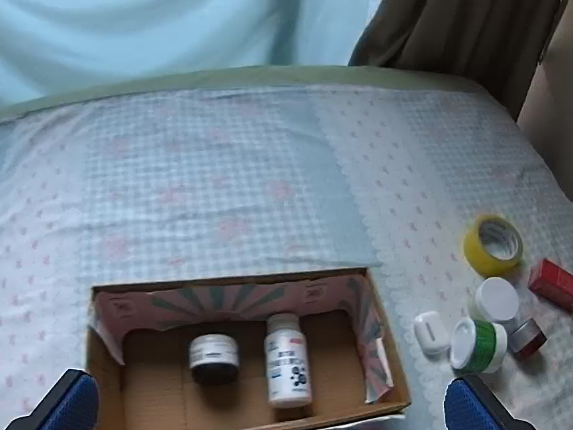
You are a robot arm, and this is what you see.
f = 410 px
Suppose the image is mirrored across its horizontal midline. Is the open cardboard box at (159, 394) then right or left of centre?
Left.
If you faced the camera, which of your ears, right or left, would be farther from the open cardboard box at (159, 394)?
Left.
